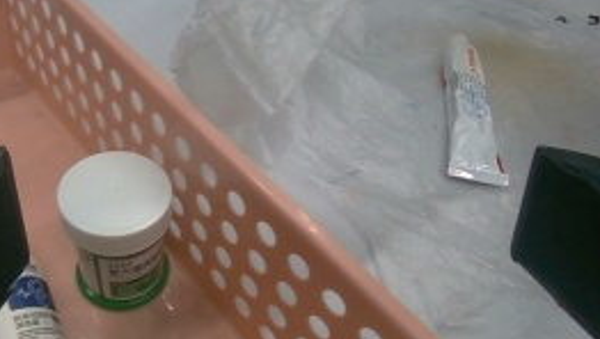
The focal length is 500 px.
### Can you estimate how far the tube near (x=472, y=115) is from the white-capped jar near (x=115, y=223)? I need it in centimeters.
23.5 cm.

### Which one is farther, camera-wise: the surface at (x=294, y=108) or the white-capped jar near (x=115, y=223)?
The surface at (x=294, y=108).

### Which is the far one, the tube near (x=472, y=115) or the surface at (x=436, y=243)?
The tube near (x=472, y=115).

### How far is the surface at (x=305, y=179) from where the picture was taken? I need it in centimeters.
26.8 cm.

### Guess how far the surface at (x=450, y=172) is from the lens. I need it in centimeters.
29.2 cm.

